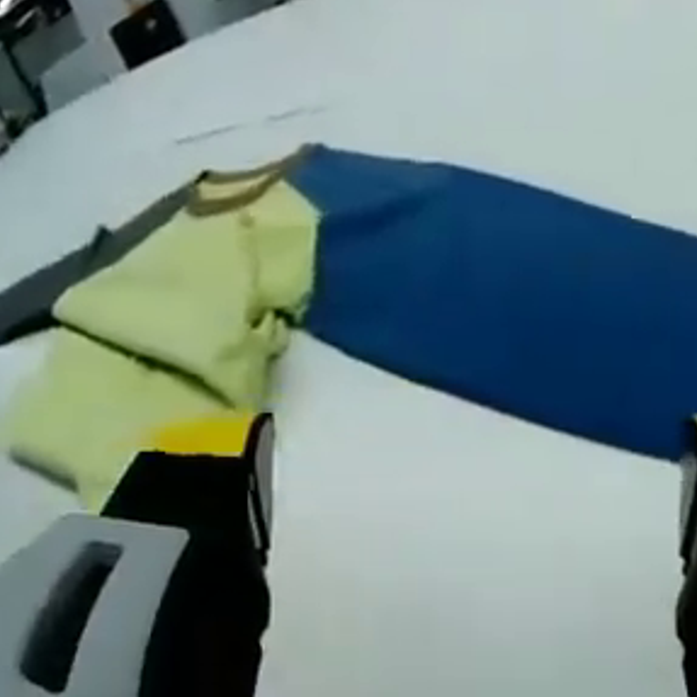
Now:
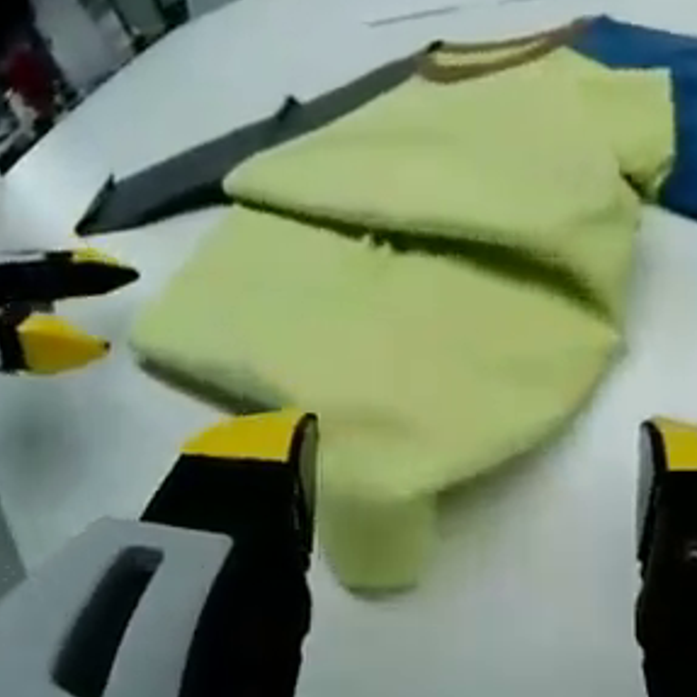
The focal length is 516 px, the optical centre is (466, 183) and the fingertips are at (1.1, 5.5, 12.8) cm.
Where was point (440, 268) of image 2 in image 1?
[170, 384]
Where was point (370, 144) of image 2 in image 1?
[140, 278]
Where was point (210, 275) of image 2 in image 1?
[49, 385]
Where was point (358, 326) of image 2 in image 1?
[128, 424]
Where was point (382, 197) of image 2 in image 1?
[140, 327]
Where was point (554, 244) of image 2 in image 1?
[211, 374]
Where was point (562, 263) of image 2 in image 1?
[218, 388]
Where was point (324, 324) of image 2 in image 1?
[111, 423]
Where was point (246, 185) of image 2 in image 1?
[68, 312]
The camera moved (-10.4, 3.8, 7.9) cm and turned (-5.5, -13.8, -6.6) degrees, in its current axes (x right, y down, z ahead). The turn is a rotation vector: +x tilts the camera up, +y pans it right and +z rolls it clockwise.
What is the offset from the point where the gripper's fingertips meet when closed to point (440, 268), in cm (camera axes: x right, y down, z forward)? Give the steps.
In image 1: (170, 384)
Lens distortion: too large to triangulate
Depth by eye ≈ 19.7 cm
Right of the camera = (x - centre x) · depth / focal length = (440 - 466) · 19.7 / 516 = -1.0 cm
Down from the camera = (y - centre y) · depth / focal length = (268 - 183) · 19.7 / 516 = 3.2 cm
Offset = (right, down, depth) - fingertips = (-1.0, 3.2, 19.7) - (1.1, 5.5, 12.8) = (-2.1, -2.3, 6.9) cm
If I closed now, would that point be between the fingertips? no
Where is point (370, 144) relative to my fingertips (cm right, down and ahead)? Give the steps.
In image 1: (140, 278)
Lens distortion: too large to triangulate
Depth by eye ≈ 26.9 cm
Right of the camera = (x - centre x) · depth / focal length = (370 - 466) · 26.9 / 516 = -5.0 cm
Down from the camera = (y - centre y) · depth / focal length = (144 - 183) · 26.9 / 516 = -2.0 cm
Offset = (right, down, depth) - fingertips = (-5.0, -2.0, 26.9) - (1.1, 5.5, 12.8) = (-6.1, -7.5, 14.1) cm
If I closed now, would that point be between the fingertips? no
